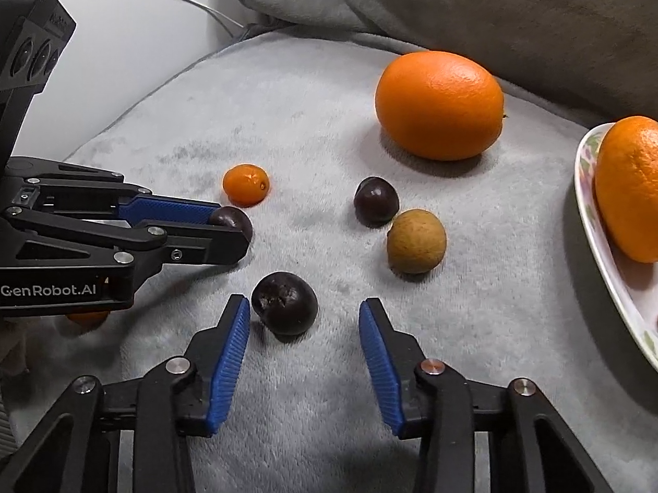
**Question:** how wide is the wrinkled dark fruit at (284, 303), more than 1 cm? (yes/no)
**Answer:** Yes

**Question:** What is the depth value of the wrinkled dark fruit at (284, 303)? Report lengths in centimeters.
**Answer:** Approximately 11.9 cm

